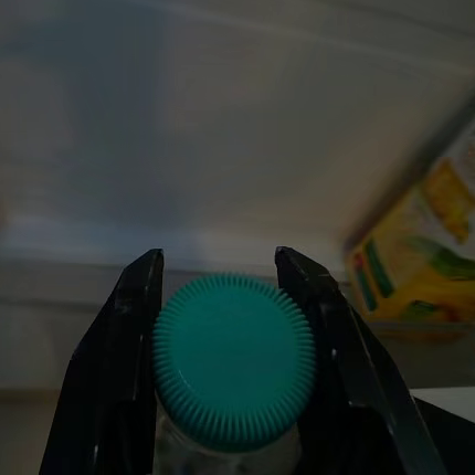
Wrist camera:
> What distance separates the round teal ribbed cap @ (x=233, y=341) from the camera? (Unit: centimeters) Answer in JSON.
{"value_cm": 7.7}
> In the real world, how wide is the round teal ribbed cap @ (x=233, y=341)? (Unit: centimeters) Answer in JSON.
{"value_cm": 2.7}
